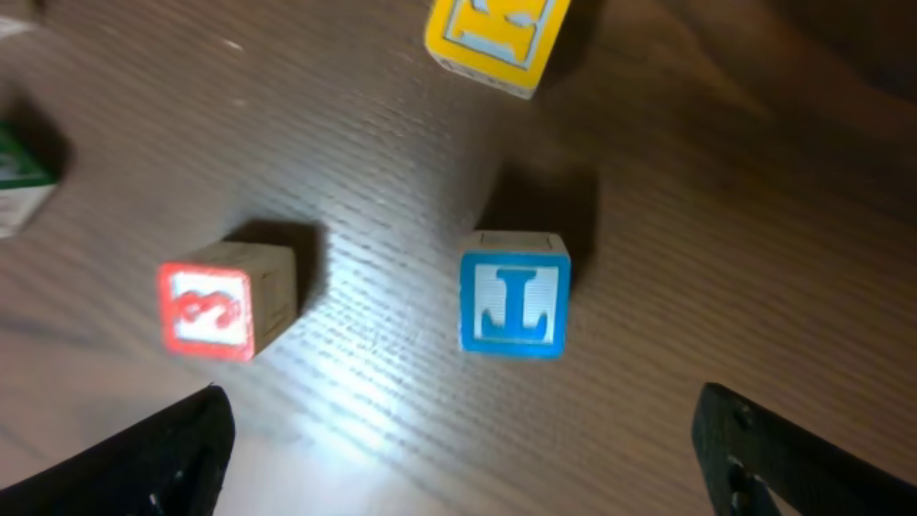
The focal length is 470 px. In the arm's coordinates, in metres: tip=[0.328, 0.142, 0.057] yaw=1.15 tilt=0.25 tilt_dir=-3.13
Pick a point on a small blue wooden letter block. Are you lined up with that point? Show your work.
Small blue wooden letter block: at (515, 303)
Going straight down, the gripper lands at: (468, 350)
Offset right in the image: about 0.013 m
Offset up in the image: about 0.016 m
Image right, in the arm's axes = (cos(yaw), sin(yaw)) = (cos(1.15), sin(1.15)) = (0.408, 0.913)
Image up, in the arm's axes = (-sin(yaw), cos(yaw)) = (-0.913, 0.408)
Move = offset right * image right + offset up * image up = 0.013 * (0.408, 0.913) + 0.016 * (-0.913, 0.408) = (-0.009, 0.018) m
Target = tip + move = (0.328, 0.142) + (-0.009, 0.018) = (0.319, 0.160) m
Distance to move = sqrt((-0.009)^2 + 0.018^2) = 0.02012 m
Lined up (within 0.02 m)? 0.02012 >= 0.02, so no
